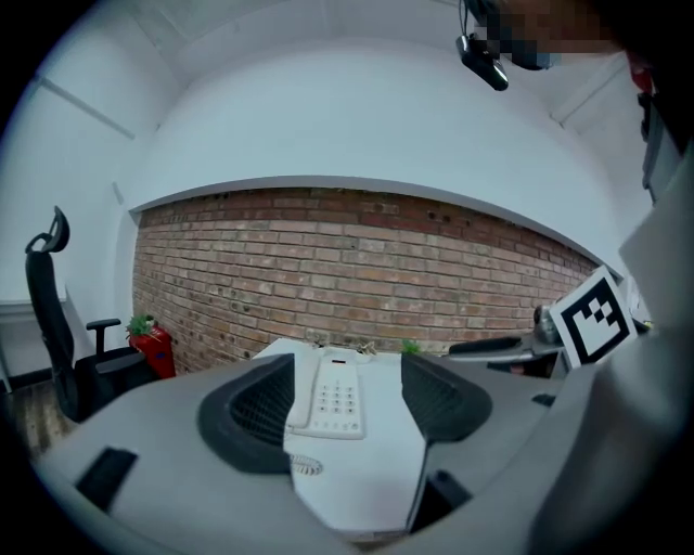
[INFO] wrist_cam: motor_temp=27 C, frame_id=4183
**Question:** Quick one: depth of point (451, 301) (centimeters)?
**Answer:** About 63.9 centimetres.

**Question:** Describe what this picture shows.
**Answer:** A wide-angle view past dark gripper fingers shows a white corded telephone on a white surface, with a brick wall behind it and a black office chair to the left.

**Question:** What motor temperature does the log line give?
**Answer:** The log gives a motor temperature of 27 C.

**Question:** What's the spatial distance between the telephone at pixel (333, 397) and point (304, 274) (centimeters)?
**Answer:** About 48.9 centimetres.

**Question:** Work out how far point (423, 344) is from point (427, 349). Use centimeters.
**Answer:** About 3.5 centimetres.

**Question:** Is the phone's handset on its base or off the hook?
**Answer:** The handset appears to be resting on its base.

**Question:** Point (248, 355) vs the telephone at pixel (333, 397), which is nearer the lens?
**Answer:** The telephone at pixel (333, 397).

